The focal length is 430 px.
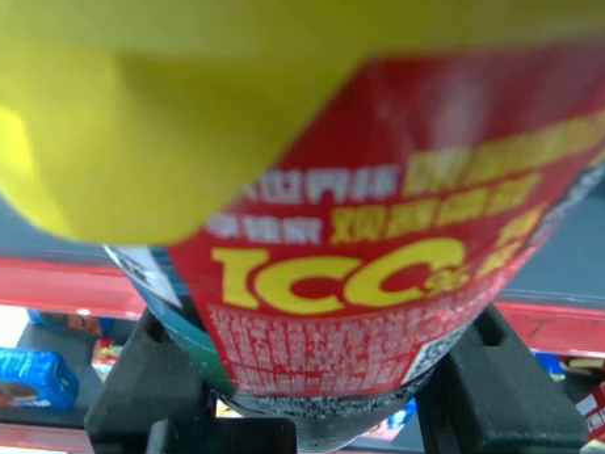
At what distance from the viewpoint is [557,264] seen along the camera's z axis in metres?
0.366

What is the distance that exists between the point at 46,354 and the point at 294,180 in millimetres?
647

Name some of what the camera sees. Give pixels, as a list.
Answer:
- yellow lid (148, 126)

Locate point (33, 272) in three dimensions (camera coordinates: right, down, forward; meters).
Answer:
(-0.199, 0.034, 0.306)

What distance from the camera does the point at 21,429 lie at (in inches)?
22.23

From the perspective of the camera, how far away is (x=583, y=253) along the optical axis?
1.248 ft

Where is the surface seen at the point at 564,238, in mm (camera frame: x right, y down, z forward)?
(230, 10, 392)

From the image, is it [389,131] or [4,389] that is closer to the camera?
[389,131]

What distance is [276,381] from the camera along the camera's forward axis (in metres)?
0.062

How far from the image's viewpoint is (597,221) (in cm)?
41.5

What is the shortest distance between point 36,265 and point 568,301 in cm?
40.3

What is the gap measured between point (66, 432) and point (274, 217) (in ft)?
2.280

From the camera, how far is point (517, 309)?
0.334m

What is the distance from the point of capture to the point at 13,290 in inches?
12.23

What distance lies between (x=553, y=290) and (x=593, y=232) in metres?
0.097

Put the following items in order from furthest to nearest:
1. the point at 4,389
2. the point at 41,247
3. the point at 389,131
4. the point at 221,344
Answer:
the point at 4,389, the point at 41,247, the point at 221,344, the point at 389,131

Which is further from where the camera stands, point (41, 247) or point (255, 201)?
point (41, 247)

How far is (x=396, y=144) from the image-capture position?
0.033 meters
